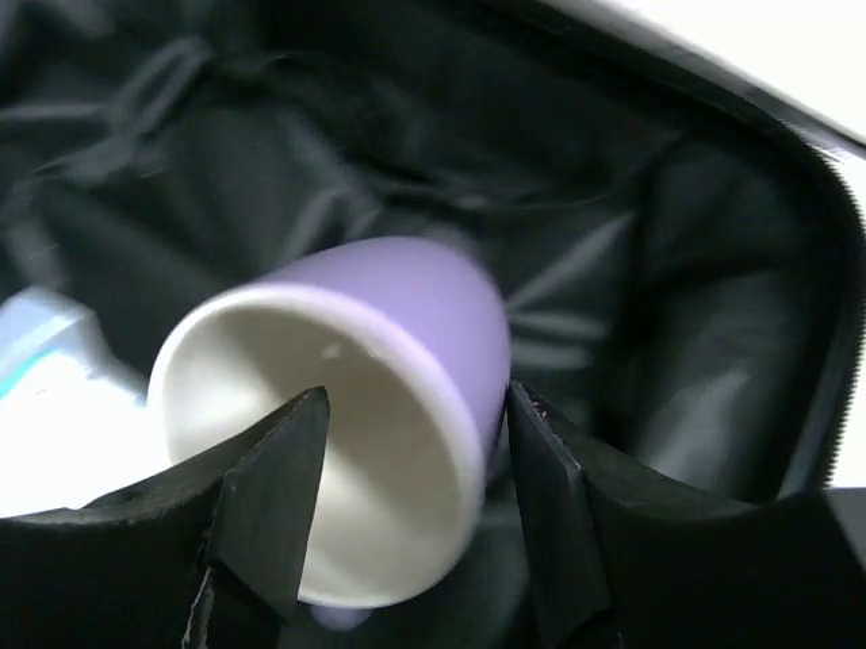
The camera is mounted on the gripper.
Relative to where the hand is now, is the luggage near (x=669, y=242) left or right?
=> right
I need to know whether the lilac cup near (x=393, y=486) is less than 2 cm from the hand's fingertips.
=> no
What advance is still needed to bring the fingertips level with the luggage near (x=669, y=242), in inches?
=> 3.7 in
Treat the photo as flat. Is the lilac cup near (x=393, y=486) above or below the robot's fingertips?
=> below
